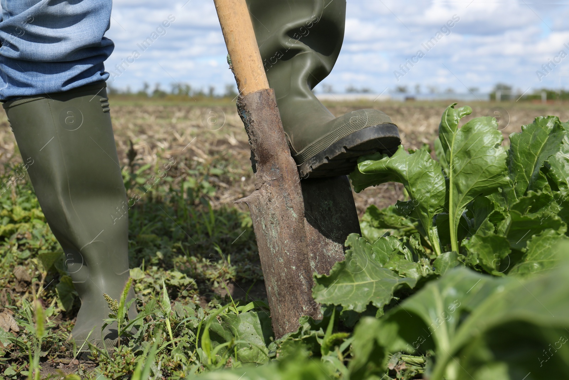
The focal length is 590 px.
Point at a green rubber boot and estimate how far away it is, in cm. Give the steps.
Position in the image: (78, 194)
Endpoints: (56, 94), (112, 344)
Size in the image = sqrt((112 - 56)**2 + (344 - 94)**2) = 256 px
Actual size ~ 37.9 cm
Depth = focal length * actual size / size in the image = 590 * 37.9 / 256 = 87.3 cm
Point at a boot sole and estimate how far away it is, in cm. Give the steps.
Position in the image: (350, 151)
Endpoints: (299, 173), (398, 130)
Size in the image = sqrt((398 - 299)**2 + (173 - 130)**2) = 108 px
Actual size ~ 14.5 cm
Depth = focal length * actual size / size in the image = 590 * 14.5 / 108 = 79.2 cm
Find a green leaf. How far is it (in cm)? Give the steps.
Position in the image: (471, 161)
Endpoints: (457, 251), (472, 110)
Size in the image = sqrt((472 - 457)**2 + (251 - 110)**2) = 142 px
Actual size ~ 18.2 cm
Depth = focal length * actual size / size in the image = 590 * 18.2 / 142 = 75.6 cm
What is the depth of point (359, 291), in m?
0.69
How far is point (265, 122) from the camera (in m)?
0.84
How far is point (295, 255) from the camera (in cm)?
80.5
